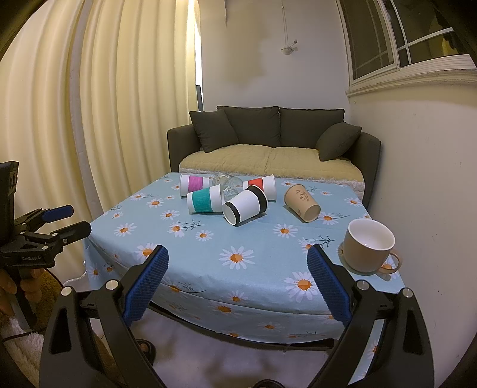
Horizontal move in the image needed to bring the beige ceramic mug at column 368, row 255 to the teal-banded paper cup at column 207, row 200: left.
Relative to the plain brown paper cup at column 297, row 197, the teal-banded paper cup at column 207, row 200 is on the left in the image.
toward the beige ceramic mug, the camera-relative depth direction for the plain brown paper cup at column 297, row 197: closer
Distance to the camera of the beige ceramic mug, compared with the teal-banded paper cup at column 207, row 200: closer.
